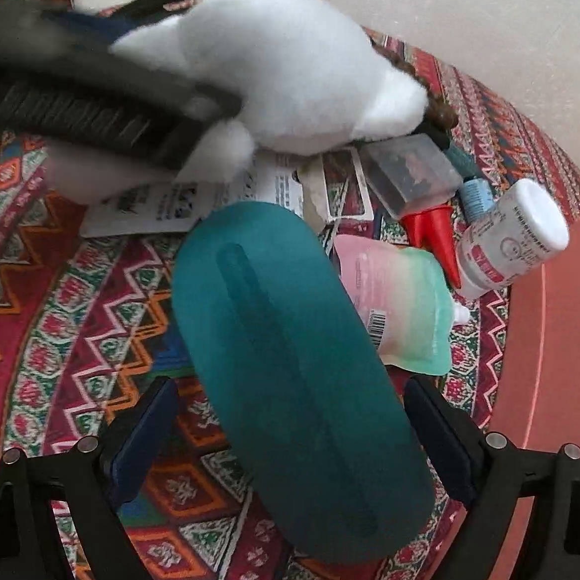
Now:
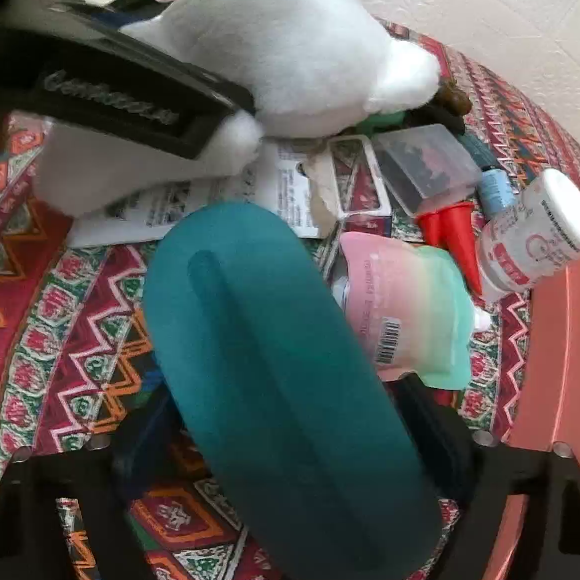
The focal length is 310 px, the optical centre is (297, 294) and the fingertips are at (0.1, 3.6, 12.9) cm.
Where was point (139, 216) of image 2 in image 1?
[149, 211]
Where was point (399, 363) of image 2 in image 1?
[385, 350]
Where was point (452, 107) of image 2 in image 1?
[439, 124]
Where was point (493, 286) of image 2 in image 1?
[471, 283]
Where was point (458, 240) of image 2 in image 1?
[438, 239]
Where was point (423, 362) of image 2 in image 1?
[407, 350]
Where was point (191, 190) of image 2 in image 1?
[197, 189]
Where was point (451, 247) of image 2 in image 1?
[432, 246]
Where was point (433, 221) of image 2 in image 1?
[415, 222]
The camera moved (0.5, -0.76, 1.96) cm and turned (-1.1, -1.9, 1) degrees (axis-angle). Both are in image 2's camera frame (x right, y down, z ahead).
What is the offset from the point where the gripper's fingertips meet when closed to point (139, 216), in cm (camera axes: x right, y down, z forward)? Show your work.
Match in image 1: (149, 211)
Lens distortion: too large to triangulate
Depth ~ 15.2 cm
Right of the camera ~ -8.8 cm
Down from the camera ~ -4.3 cm
Offset = (right, down, depth) - fingertips = (-8.8, -4.3, 15.2) - (0.1, 3.6, 12.9) = (-8.9, -7.9, 2.3) cm
Between the fingers? no
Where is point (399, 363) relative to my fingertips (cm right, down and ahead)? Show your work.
Match in image 1: (385, 350)
Lens distortion: too large to triangulate
Depth ~ 13.5 cm
Right of the camera ~ 4.7 cm
Down from the camera ~ 3.2 cm
Offset = (right, down, depth) - fingertips = (4.7, 3.2, 13.5) - (0.1, 3.6, 12.9) = (4.6, -0.4, 0.6) cm
Between the fingers? maybe
